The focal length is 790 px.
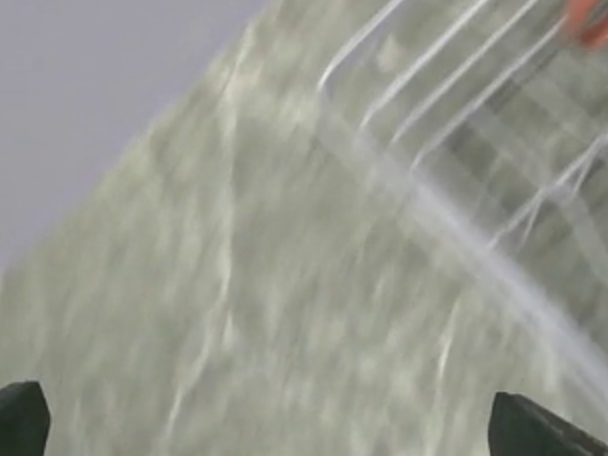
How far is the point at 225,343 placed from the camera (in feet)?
1.539

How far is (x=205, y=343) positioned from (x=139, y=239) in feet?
0.289

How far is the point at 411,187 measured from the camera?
0.447 metres

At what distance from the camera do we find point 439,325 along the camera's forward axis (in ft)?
1.377

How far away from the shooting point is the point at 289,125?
0.489 metres

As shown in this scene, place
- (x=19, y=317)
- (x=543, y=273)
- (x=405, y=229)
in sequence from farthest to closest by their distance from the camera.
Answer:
(x=19, y=317) → (x=405, y=229) → (x=543, y=273)

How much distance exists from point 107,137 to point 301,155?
0.135 metres

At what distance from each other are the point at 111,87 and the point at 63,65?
0.039 meters

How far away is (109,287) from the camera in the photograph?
514 mm

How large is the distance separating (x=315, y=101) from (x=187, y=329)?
16.0cm

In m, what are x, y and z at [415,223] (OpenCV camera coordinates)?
(0.062, -0.002, 0.440)

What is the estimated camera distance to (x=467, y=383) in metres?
0.405

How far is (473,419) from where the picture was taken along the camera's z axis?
0.399 m

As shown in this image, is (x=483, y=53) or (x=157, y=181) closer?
(x=483, y=53)

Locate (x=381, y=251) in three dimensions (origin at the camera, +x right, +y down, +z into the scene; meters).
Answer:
(0.043, 0.014, 0.444)

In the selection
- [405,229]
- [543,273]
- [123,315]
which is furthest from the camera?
[123,315]

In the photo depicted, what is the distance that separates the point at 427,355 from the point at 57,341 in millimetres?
254

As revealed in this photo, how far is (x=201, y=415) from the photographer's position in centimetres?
46.3

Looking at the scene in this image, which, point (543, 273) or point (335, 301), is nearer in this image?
point (543, 273)

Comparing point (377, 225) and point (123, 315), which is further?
point (123, 315)

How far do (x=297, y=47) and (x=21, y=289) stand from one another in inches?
9.90

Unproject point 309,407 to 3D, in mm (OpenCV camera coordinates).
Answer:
(3, 102, 437)

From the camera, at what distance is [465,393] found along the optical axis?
0.404m
